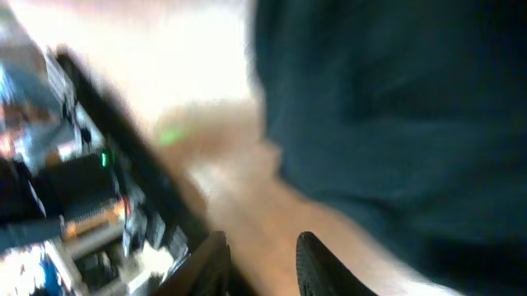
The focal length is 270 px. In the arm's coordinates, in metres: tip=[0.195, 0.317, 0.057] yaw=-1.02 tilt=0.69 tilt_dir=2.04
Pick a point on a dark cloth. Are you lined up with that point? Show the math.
Dark cloth: pixel (392, 75)
Going straight down, the gripper lands at: (339, 178)
Gap right in the picture ~ 0.017 m
Gap up in the picture ~ 0.055 m
Picture right, in the arm's axes = (cos(yaw), sin(yaw)) = (cos(-1.02), sin(-1.02)) = (0.523, -0.852)
Picture up, in the arm's axes = (-sin(yaw), cos(yaw)) = (0.852, 0.523)
Move = gap right * picture right + gap up * picture up = 0.017 * (0.523, -0.852) + 0.055 * (0.852, 0.523) = (0.056, 0.014) m
Target = tip + move = (0.195, 0.317) + (0.056, 0.014) = (0.251, 0.331) m
Length of the move = sqrt(0.056**2 + 0.014**2) = 0.058 m
Lined up (within 0.02 m)? 0.058 >= 0.02, so no
